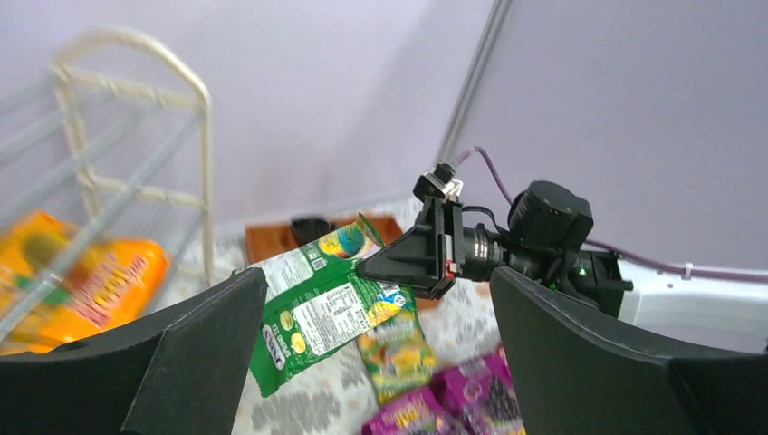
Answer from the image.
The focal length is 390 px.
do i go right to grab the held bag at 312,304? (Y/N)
N

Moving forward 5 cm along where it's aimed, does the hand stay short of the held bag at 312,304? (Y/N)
Y

